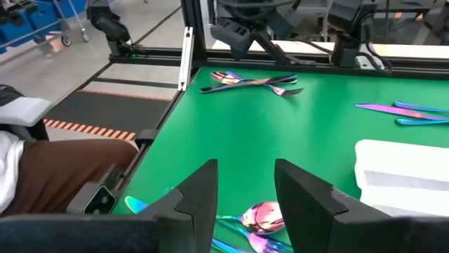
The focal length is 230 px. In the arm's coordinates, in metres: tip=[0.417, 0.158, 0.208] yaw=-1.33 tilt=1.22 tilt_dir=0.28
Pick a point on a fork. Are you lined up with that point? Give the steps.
Fork: pixel (257, 242)
Going straight down, the gripper lands: below the picture
Offset right in the picture ~ 0.004 m
Offset up in the picture ~ 0.046 m
Picture right, in the arm's axes = (cos(yaw), sin(yaw)) = (cos(-1.33), sin(-1.33)) = (0.238, -0.971)
Picture up, in the arm's axes = (-sin(yaw), cos(yaw)) = (0.971, 0.238)
Move = offset right * picture right + offset up * picture up = 0.004 * (0.238, -0.971) + 0.046 * (0.971, 0.238) = (0.046, 0.007) m
Goal = tip + move = (0.417, 0.158) + (0.046, 0.007) = (0.463, 0.165) m
Distance to move = sqrt(0.046**2 + 0.007**2) = 0.047 m
Lined up (within 0.02 m)? 0.047 >= 0.02, so no
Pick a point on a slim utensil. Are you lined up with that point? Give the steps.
Slim utensil: pixel (262, 221)
Going straight down, the gripper lands: below the picture
Offset right in the picture ~ 0.013 m
Offset up in the picture ~ 0.067 m
Picture right, in the arm's axes = (cos(yaw), sin(yaw)) = (cos(-1.33), sin(-1.33)) = (0.238, -0.971)
Picture up, in the arm's axes = (-sin(yaw), cos(yaw)) = (0.971, 0.238)
Move = offset right * picture right + offset up * picture up = 0.013 * (0.238, -0.971) + 0.067 * (0.971, 0.238) = (0.068, 0.003) m
Goal = tip + move = (0.417, 0.158) + (0.068, 0.003) = (0.485, 0.161) m
Distance to move = sqrt(0.068**2 + 0.003**2) = 0.068 m
Lined up (within 0.02 m)? 0.068 >= 0.02, so no
